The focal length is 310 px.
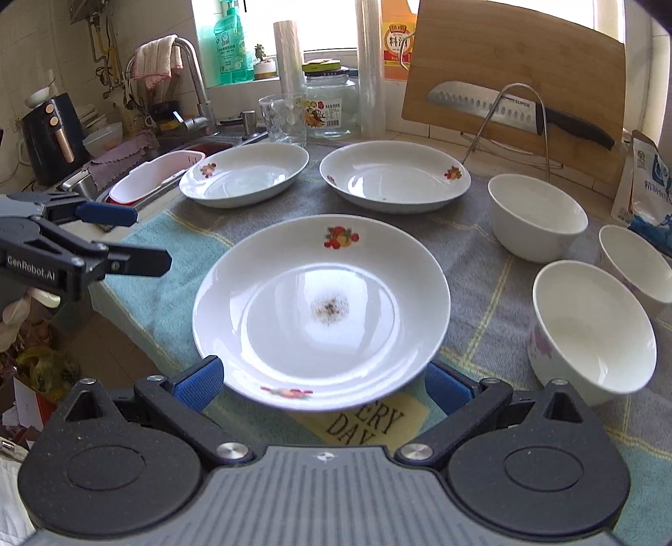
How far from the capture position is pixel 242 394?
0.532 feet

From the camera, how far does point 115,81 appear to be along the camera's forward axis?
2.966 feet

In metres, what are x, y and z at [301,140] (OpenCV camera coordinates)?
(-0.041, -0.254, 0.498)

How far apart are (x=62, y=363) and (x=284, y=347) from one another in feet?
5.351

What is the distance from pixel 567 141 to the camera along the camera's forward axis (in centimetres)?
31.2

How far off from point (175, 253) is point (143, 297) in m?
0.065

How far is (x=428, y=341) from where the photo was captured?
18.5 centimetres

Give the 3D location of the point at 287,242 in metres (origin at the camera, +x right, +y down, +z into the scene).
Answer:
(-0.034, -0.040, 0.279)

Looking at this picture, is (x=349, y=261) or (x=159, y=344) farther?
(x=349, y=261)

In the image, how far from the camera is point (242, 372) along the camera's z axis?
191 mm

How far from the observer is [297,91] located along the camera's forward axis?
54.8 centimetres

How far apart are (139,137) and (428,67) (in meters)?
0.949

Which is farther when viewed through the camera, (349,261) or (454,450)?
(349,261)

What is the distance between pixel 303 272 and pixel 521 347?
0.630 ft

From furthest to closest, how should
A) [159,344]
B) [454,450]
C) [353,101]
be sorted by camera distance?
1. [353,101]
2. [159,344]
3. [454,450]

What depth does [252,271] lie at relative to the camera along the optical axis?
26.2 centimetres

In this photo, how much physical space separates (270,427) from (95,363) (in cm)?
147.8

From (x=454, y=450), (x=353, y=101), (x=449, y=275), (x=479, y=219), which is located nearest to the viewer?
(x=454, y=450)

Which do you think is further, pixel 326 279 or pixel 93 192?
pixel 93 192

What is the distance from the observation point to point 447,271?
0.874ft

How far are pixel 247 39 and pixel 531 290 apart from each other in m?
0.877

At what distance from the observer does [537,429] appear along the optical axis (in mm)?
55

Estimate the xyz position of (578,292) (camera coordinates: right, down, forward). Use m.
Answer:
(0.197, 0.004, 0.184)
